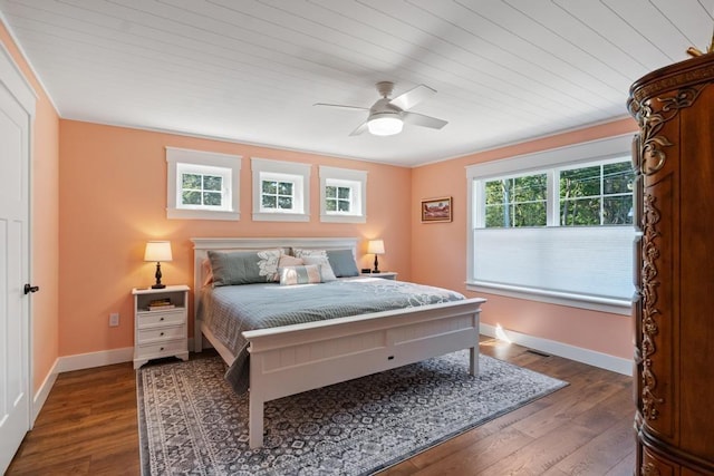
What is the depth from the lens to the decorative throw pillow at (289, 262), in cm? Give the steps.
Edge pixels: (278, 264), (303, 259)
True size across the view ≈ 27.9 cm
Size in pixels = sqrt((303 - 278)^2 + (264 - 259)^2) = 25 px
Focal length ≈ 350 px
Depth = focal length * true size / size in pixels = 350 * 27.9 / 25 = 390.6 cm
